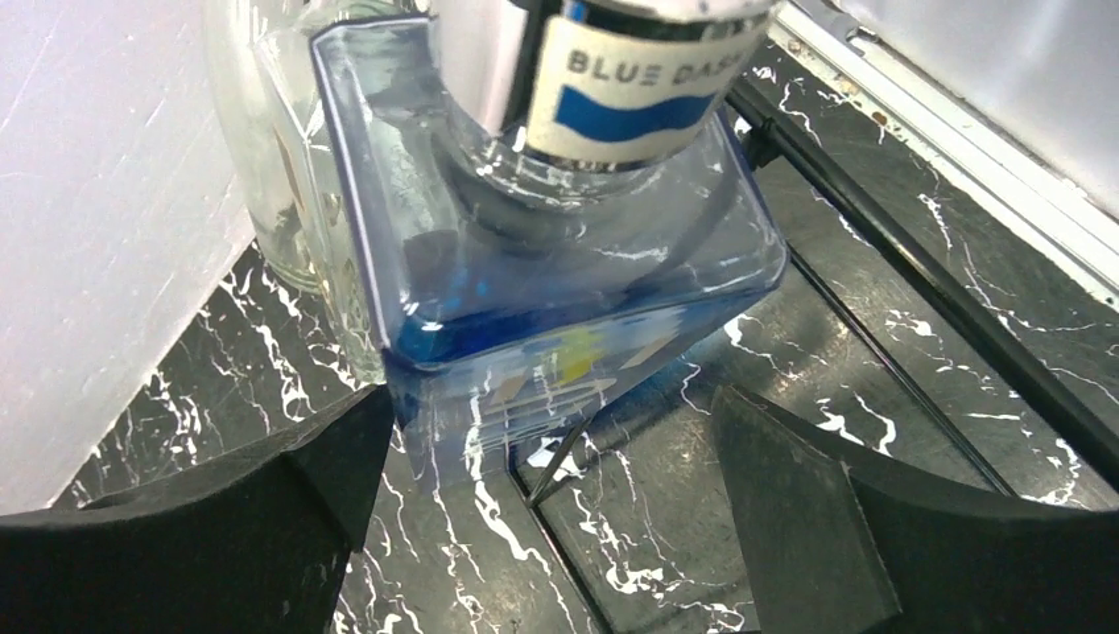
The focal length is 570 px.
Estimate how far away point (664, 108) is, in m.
0.059
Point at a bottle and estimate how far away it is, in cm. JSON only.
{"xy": [569, 243], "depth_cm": 8.4}
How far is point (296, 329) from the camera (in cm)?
42.6
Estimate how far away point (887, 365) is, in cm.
25.6
